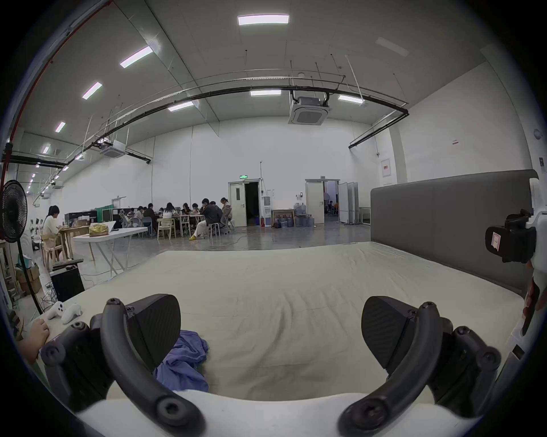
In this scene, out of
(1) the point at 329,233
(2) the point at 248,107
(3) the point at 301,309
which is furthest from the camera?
(2) the point at 248,107

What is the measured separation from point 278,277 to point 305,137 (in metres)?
7.806

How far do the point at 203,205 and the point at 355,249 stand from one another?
455.3 centimetres

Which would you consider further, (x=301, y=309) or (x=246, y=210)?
(x=246, y=210)

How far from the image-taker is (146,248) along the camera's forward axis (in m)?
3.289

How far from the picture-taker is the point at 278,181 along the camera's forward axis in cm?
724.0

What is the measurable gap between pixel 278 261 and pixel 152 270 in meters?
0.833

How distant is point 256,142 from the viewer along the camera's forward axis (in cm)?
706.2

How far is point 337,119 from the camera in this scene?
7113 millimetres

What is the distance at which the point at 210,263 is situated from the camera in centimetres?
100.5

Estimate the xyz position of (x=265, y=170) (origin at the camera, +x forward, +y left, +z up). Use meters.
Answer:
(7.184, 0.354, 2.223)

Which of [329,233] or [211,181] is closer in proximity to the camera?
[329,233]

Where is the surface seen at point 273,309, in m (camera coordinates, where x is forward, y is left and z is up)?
(0.511, 0.002, -0.315)

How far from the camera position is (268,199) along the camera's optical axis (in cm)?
709.3

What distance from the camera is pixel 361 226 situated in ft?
19.412

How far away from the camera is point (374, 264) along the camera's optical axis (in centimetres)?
80.3

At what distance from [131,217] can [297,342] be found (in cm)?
754.4

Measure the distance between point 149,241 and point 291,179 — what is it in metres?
6.209

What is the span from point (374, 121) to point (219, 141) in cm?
828.8

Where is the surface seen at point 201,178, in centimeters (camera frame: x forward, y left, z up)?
(703.1, 341.5, 195.0)

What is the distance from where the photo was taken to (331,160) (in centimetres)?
727.3

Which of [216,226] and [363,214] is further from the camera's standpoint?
[363,214]

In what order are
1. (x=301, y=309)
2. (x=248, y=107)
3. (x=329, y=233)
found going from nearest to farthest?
1. (x=301, y=309)
2. (x=329, y=233)
3. (x=248, y=107)
